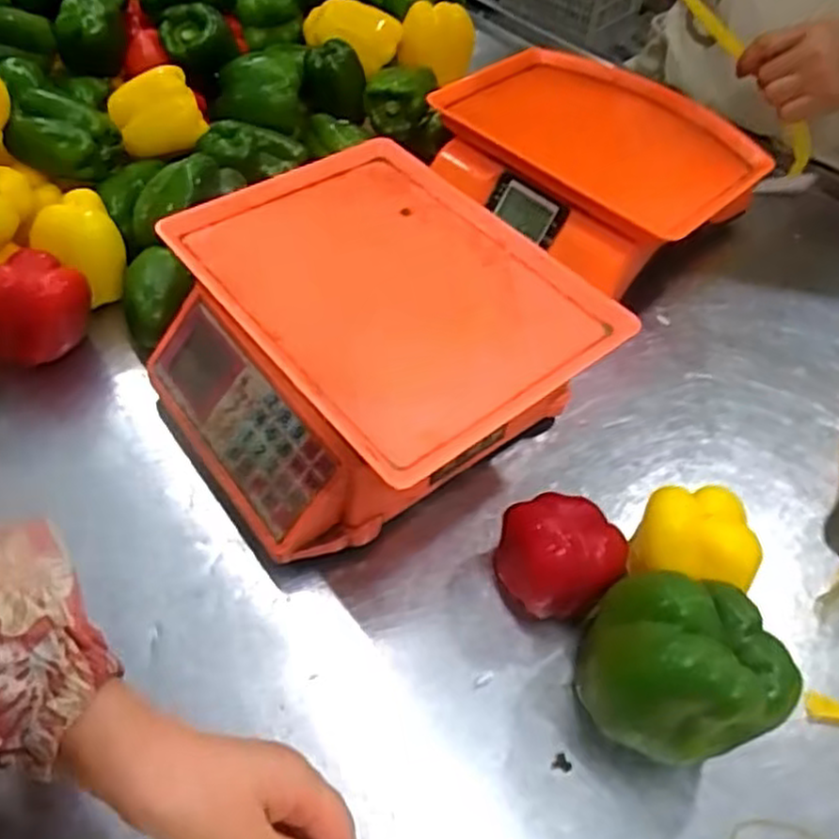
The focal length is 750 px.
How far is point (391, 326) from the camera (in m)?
0.53
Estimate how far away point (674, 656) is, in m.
0.40
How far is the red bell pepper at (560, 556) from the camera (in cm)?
51.0
